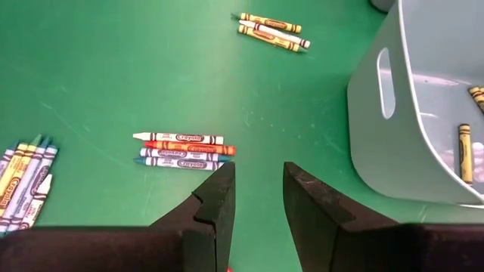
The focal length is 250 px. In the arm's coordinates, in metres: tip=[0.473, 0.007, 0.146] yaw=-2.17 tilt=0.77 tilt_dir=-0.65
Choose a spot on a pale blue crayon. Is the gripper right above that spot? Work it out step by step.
Pale blue crayon: pixel (27, 177)
Spot straight below the gripper: (244, 211)
Offset right in the picture: about -0.204 m
Offset up in the picture: about 0.026 m
Picture right, in the arm's axes = (cos(yaw), sin(yaw)) = (cos(-2.17), sin(-2.17)) = (-0.564, -0.826)
Picture up, in the arm's axes = (-sin(yaw), cos(yaw)) = (0.826, -0.564)
Move = offset right * picture right + offset up * picture up = -0.204 * (-0.564, -0.826) + 0.026 * (0.826, -0.564) = (0.137, 0.154) m
Target = tip + move = (0.473, 0.007) + (0.137, 0.154) = (0.610, 0.161) m
Length of the move = sqrt(0.137^2 + 0.154^2) = 0.206 m
Lined up (within 0.02 m)? 0.206 >= 0.02, so no
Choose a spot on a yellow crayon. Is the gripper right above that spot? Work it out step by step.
Yellow crayon: pixel (291, 27)
Spot straight below the gripper: (244, 211)
Offset right in the picture: about 0.060 m
Offset up in the picture: about 0.223 m
Picture right, in the arm's axes = (cos(yaw), sin(yaw)) = (cos(-2.17), sin(-2.17)) = (-0.564, -0.826)
Picture up, in the arm's axes = (-sin(yaw), cos(yaw)) = (0.826, -0.564)
Move = offset right * picture right + offset up * picture up = 0.060 * (-0.564, -0.826) + 0.223 * (0.826, -0.564) = (0.150, -0.175) m
Target = tip + move = (0.473, 0.007) + (0.150, -0.175) = (0.623, -0.168) m
Length of the move = sqrt(0.150^2 + (-0.175)^2) = 0.230 m
Lined up (within 0.02 m)? 0.230 >= 0.02, so no
